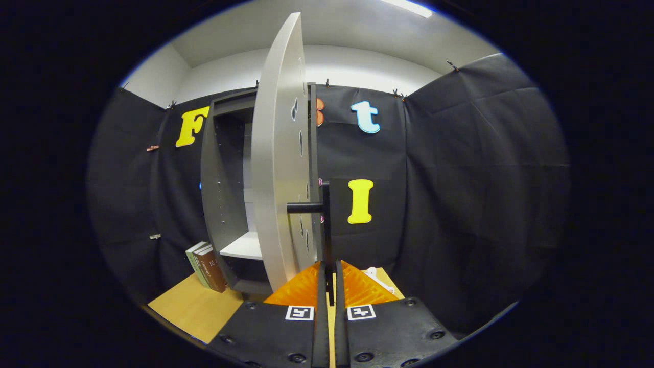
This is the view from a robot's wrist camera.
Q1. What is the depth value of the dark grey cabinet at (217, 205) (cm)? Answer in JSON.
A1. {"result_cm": 50.5}

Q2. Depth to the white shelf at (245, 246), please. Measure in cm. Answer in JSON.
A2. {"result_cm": 55.5}

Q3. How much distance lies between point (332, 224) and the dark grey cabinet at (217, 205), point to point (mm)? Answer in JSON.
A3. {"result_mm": 710}

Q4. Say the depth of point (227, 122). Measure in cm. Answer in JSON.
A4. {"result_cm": 54.5}

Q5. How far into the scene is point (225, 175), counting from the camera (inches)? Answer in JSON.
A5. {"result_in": 22.4}

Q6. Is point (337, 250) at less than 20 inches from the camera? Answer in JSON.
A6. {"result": false}

